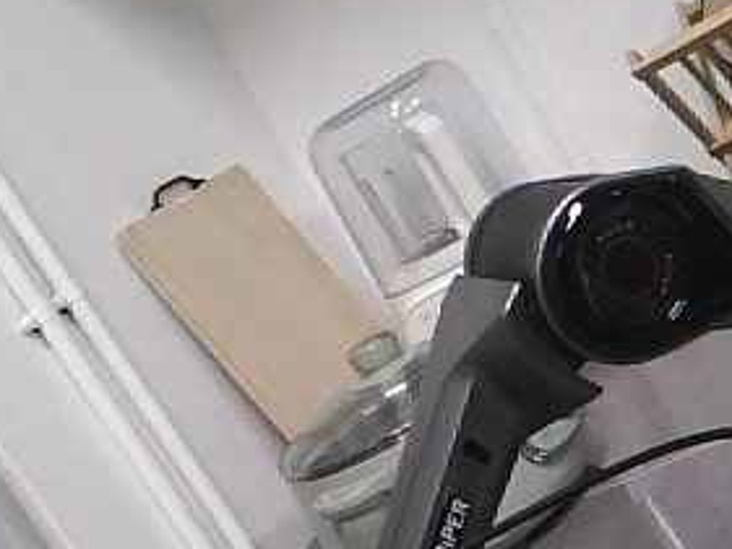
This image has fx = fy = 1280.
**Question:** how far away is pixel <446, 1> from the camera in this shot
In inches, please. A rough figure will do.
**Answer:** 59 in

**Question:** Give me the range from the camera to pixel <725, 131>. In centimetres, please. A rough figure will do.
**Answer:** 125 cm

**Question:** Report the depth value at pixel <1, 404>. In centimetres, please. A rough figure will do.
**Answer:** 107 cm

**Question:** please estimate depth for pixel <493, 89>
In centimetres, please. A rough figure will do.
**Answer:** 152 cm

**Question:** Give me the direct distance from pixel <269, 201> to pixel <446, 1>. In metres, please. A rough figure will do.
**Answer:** 0.31 m

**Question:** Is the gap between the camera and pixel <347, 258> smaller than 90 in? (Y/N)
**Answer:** Y

